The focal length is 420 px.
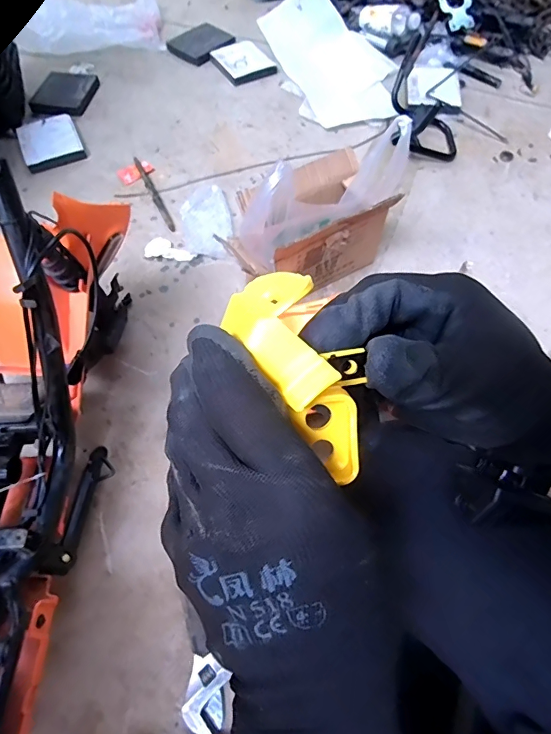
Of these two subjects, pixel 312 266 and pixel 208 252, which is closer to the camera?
pixel 312 266

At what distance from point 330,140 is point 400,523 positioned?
1.23 m

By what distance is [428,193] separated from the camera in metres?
1.13

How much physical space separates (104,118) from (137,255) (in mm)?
598

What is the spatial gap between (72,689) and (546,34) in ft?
7.54

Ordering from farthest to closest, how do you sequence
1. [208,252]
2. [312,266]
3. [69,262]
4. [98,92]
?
[98,92]
[208,252]
[312,266]
[69,262]

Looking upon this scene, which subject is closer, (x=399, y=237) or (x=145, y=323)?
(x=145, y=323)

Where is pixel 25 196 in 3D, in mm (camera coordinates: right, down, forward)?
(-680, -464, 1156)

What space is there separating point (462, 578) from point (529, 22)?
6.508ft

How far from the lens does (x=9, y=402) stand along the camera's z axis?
0.69 meters

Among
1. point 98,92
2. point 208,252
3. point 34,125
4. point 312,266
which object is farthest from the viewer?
point 98,92

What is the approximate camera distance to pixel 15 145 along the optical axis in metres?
1.20

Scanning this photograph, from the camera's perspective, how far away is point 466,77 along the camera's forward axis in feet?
4.55

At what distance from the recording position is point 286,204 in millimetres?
664

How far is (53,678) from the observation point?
0.61 m

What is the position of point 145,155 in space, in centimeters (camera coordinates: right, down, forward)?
(-36.9, -59.8, 120.2)

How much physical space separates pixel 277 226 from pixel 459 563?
0.58 metres

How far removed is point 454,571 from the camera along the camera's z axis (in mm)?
276

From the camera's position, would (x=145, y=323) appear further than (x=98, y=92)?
No

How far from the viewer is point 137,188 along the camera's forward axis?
44.38 inches

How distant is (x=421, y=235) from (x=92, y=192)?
870 mm

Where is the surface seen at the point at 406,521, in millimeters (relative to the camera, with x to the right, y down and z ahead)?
(85, 100, 274)

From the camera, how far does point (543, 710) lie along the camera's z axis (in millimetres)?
295
